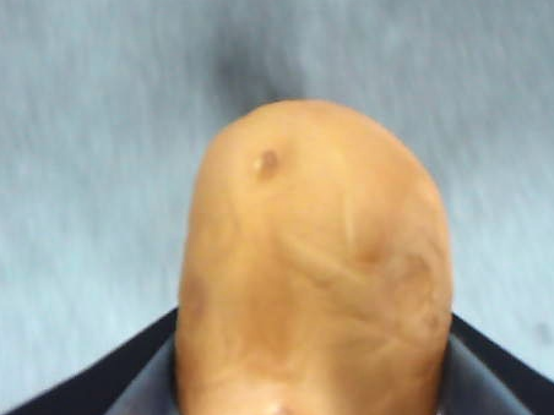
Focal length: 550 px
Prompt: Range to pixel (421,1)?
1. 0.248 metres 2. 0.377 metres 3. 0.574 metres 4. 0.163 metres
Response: 4.

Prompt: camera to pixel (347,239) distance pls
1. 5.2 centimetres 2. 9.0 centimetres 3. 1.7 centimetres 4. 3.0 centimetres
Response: 2.

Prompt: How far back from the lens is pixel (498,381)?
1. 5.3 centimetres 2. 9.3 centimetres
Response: 2.

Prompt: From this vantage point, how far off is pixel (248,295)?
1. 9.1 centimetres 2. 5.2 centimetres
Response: 1.

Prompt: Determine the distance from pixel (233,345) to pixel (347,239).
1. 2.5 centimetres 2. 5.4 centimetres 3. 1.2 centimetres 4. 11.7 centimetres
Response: 1.

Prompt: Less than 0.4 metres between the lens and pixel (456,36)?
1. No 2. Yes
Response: 2.

